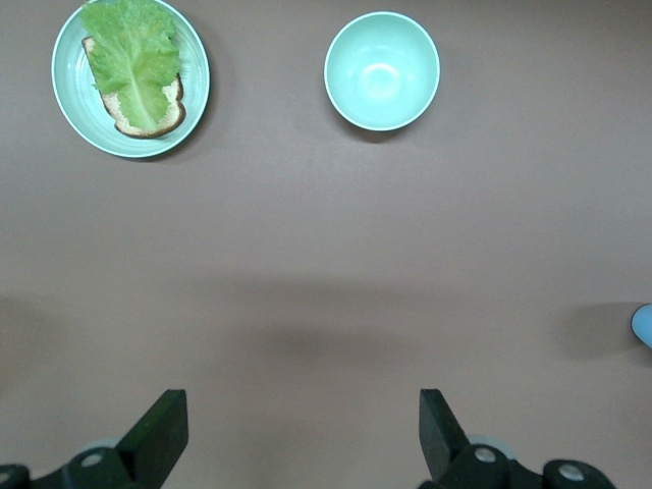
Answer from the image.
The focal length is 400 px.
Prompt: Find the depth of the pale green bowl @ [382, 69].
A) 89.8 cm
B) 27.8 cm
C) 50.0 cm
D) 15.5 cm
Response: C) 50.0 cm

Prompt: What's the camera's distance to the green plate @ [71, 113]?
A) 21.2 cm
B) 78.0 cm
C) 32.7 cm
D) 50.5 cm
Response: D) 50.5 cm

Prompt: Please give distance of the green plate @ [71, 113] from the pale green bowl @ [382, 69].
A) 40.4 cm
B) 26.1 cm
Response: A) 40.4 cm

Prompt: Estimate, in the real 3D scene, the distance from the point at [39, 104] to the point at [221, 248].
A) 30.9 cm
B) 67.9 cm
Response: A) 30.9 cm

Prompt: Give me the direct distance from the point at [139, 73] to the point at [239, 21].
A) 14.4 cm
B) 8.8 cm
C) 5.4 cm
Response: A) 14.4 cm

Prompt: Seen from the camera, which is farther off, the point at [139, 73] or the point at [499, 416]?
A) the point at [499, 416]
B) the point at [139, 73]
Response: A) the point at [499, 416]

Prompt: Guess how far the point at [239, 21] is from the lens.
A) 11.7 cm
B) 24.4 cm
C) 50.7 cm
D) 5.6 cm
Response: C) 50.7 cm

